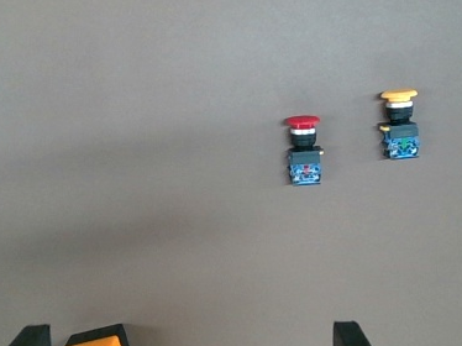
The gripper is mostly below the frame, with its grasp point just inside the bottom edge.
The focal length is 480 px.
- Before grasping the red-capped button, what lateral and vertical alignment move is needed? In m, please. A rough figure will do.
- Right 0.11m, then up 0.06m
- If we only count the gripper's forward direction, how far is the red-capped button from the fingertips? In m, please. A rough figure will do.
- 0.39m
